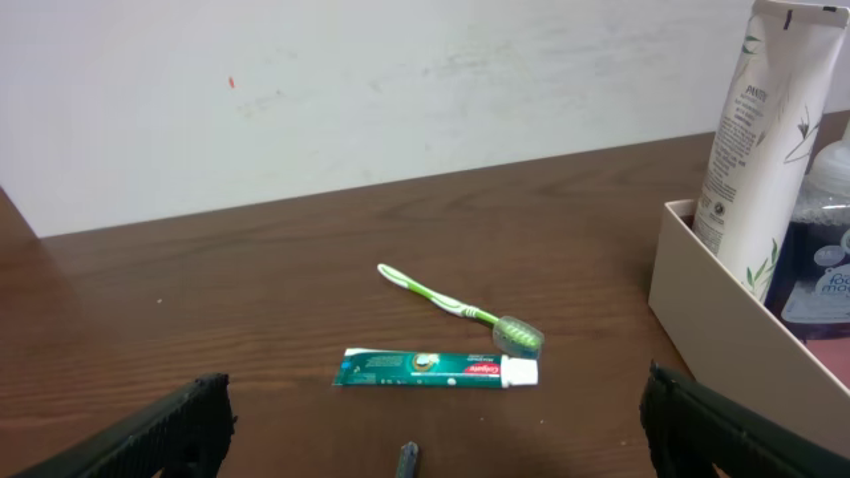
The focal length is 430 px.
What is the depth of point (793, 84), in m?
0.198
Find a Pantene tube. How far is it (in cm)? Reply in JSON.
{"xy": [794, 32], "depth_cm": 19.9}
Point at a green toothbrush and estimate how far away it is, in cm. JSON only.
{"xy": [518, 337], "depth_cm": 30.6}
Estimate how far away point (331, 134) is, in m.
0.579
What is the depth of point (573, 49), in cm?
54.2
